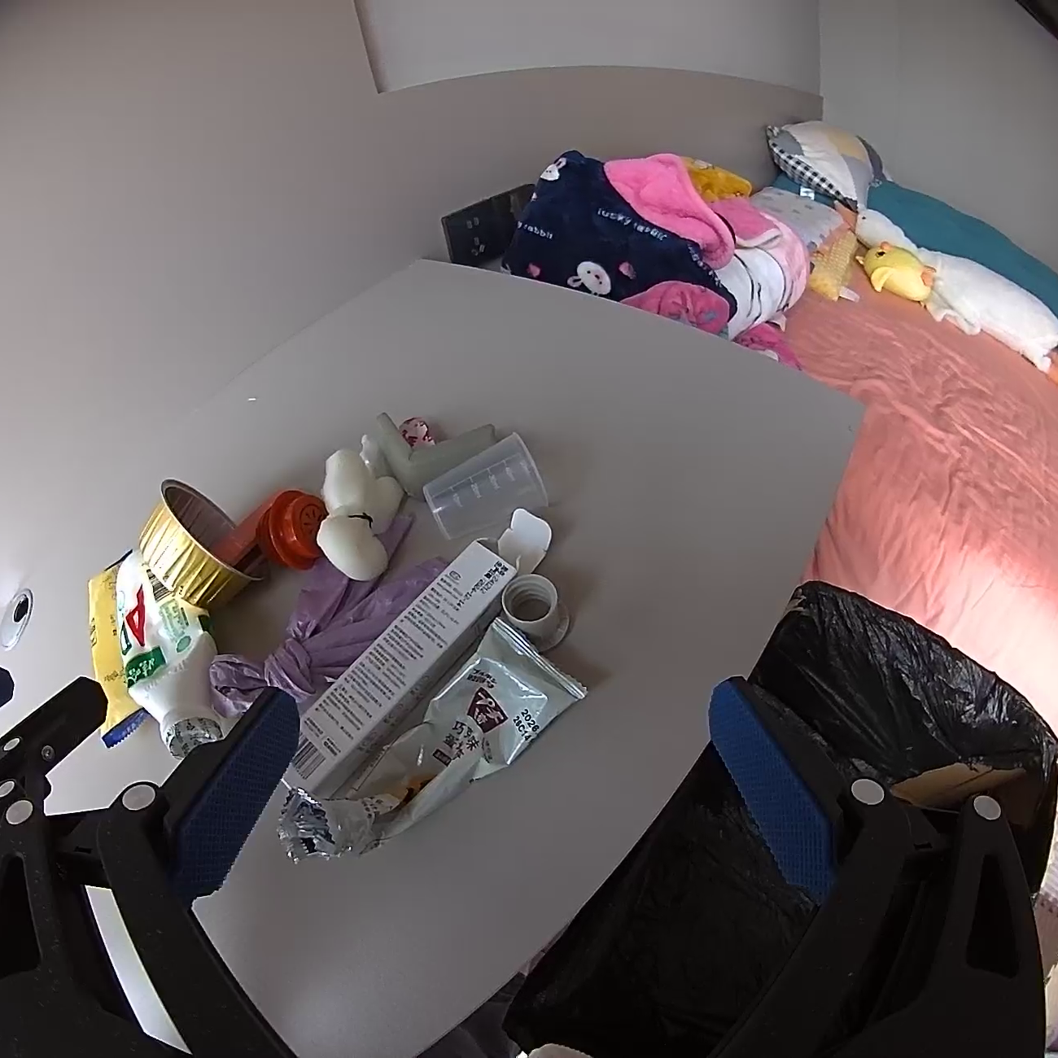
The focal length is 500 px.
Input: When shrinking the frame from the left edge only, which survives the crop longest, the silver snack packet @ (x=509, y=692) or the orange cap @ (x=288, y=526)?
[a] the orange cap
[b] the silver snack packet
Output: b
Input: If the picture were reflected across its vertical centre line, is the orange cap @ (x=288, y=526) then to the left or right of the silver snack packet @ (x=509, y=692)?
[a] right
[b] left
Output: a
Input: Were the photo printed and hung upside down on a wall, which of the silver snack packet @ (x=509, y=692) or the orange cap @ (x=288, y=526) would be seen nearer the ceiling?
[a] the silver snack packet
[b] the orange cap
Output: a
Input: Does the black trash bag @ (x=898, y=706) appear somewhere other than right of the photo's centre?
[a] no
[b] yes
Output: a
